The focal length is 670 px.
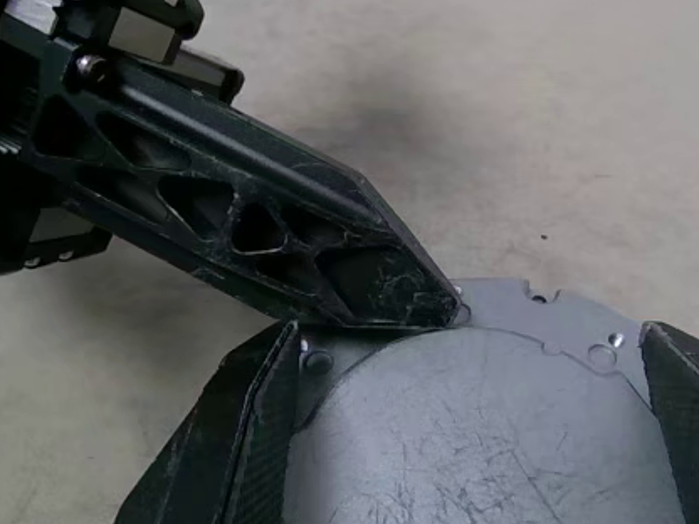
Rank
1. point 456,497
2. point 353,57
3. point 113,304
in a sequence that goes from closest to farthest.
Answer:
point 456,497 < point 113,304 < point 353,57

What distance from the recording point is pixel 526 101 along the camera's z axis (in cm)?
21.2

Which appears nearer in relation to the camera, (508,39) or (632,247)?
(632,247)

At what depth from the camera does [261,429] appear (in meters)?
0.08

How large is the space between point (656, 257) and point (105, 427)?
0.447 feet

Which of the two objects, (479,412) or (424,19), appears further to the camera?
(424,19)

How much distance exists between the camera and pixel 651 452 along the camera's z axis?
0.303 feet

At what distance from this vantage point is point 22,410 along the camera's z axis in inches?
5.53

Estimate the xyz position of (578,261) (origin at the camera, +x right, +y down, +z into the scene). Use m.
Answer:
(0.059, 0.000, 0.166)

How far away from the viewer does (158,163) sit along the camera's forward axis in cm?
10.3

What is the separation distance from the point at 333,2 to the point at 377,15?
0.02 metres

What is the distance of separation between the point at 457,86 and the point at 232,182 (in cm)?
13.7

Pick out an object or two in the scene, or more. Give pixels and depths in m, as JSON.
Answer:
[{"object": "lid", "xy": [481, 484], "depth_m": 0.091}]

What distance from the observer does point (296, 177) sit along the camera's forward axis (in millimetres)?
98

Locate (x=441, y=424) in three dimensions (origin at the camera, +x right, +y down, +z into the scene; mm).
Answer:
(14, 24, 97)

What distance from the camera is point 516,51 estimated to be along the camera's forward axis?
232 millimetres

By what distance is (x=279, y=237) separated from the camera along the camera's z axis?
106 mm

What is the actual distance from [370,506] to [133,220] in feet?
0.19
